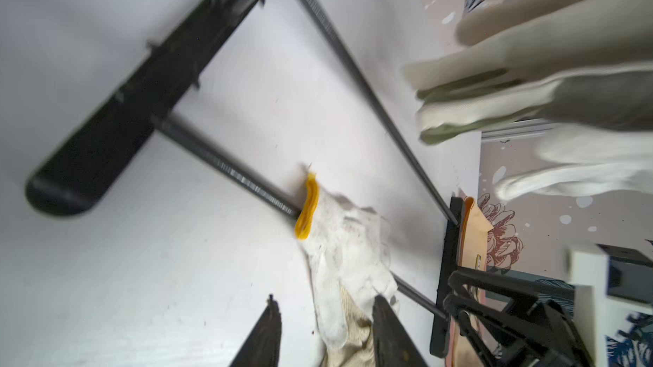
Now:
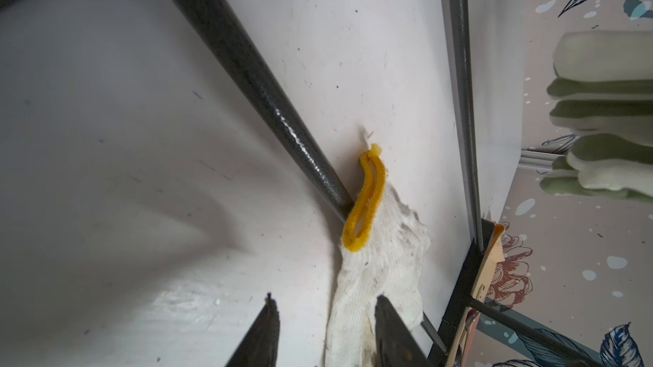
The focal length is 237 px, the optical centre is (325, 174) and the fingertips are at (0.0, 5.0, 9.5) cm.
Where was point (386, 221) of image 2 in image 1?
[328, 217]
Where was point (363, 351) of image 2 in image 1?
[347, 314]
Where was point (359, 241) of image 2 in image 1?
[304, 232]
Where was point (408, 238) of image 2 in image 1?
[351, 225]
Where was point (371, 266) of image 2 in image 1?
[326, 249]
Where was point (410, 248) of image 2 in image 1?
[355, 231]
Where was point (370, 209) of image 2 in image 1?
[309, 212]
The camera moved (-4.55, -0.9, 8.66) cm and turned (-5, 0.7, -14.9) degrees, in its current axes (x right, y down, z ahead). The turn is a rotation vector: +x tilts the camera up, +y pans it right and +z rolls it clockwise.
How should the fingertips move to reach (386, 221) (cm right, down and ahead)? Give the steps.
Match in image 1: (328, 217)
Lens distortion: small
With the camera's turn undone = (328, 217) rotated by (5, -0.7, 14.9) degrees = (317, 195)
Disparity in x = 317 - 386 = -69 px
Pixels from centre = 317 - 325 = -8 px
Depth = (focal length × move right - pixels from centre × move ahead) / disparity = (237 × (-4.55) - (-8) × 8.66) / (-69) = (-1078.35 - (-69.28)) / (-69) = -1009.07 / (-69) = 14.6 cm
Right of the camera ≈ 3.8 cm
Down from the camera ≈ 2.7 cm
Offset = (right, down, depth) - fingertips = (3.8, 2.7, 14.6) - (0.0, 5.0, 9.5) = (3.8, -2.3, 5.1) cm
Between the fingers? no
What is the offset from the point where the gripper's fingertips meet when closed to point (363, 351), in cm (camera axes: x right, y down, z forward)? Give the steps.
Match in image 1: (347, 314)
Lens distortion: small
With the camera's turn undone = (347, 314) rotated by (5, -0.7, 14.9) degrees = (311, 288)
Disparity in y = 288 - 351 = -63 px
Pixels from centre = 288 - 174 = 114 px
Depth = (focal length × move down - pixels from centre × move ahead) / disparity = (237 × (-0.9) - 114 × 8.66) / (-63) = (-213.3 - 987.24) / (-63) = -1200.54 / (-63) = 19.1 cm
Right of the camera ≈ 3.1 cm
Down from the camera ≈ 13.5 cm
Offset = (right, down, depth) - fingertips = (3.1, 13.5, 19.1) - (0.0, 5.0, 9.5) = (3.1, 8.5, 9.6) cm
Between the fingers? no
